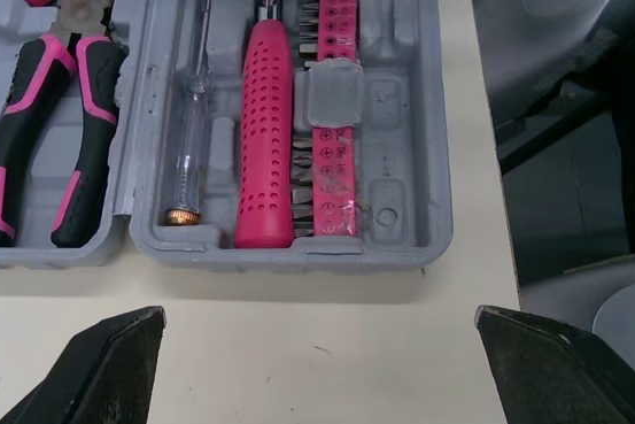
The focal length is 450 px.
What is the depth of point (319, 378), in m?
0.170
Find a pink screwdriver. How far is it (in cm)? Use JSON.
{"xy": [264, 226], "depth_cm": 16.6}
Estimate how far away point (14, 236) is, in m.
0.183
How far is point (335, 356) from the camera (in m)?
0.171
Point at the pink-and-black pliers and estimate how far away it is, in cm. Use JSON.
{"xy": [78, 46], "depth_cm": 19.6}
